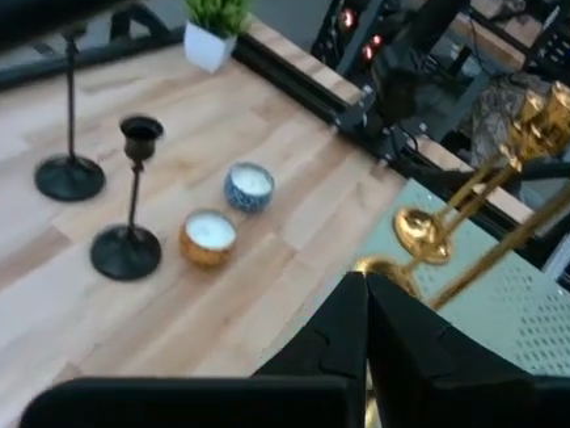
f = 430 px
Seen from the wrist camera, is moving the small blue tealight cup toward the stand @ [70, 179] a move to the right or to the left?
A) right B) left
B
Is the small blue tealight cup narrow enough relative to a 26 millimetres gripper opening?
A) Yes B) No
B
